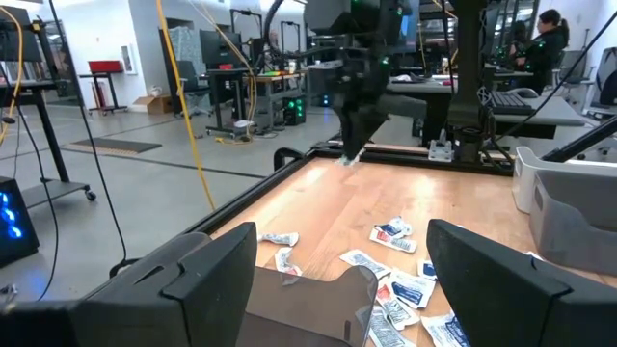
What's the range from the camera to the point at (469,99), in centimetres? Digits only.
63.3

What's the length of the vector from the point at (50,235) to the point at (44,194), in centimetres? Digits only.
63.7

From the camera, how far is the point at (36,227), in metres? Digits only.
2.210

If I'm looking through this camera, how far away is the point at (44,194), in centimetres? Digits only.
252.8

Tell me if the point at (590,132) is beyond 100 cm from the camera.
Nope

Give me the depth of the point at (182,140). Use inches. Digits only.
173.3

